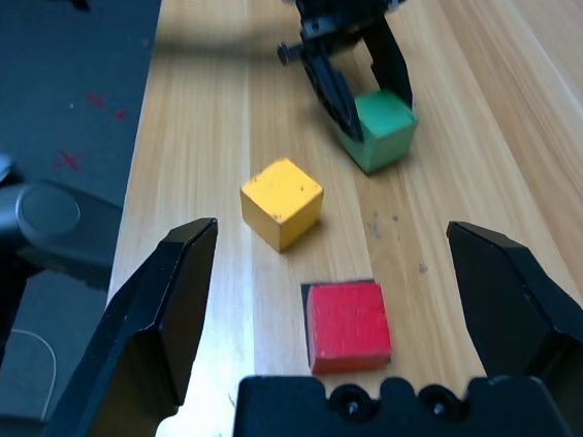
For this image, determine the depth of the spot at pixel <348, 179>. 0.316 metres.
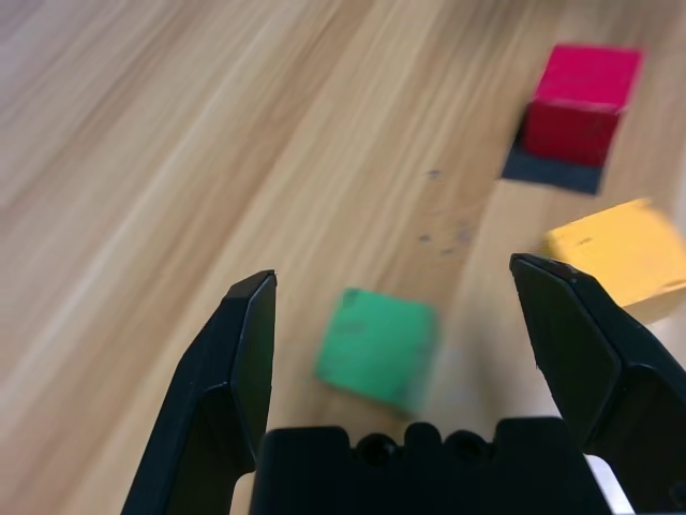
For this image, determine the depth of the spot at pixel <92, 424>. 0.223 metres.
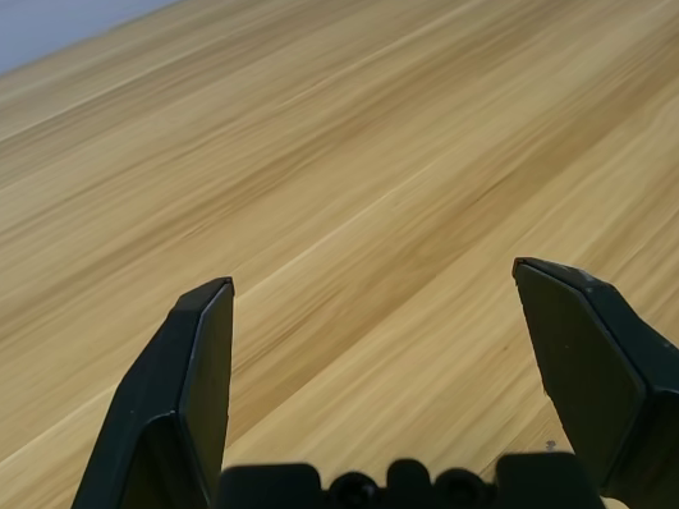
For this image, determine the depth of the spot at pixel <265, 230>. 0.375 metres.
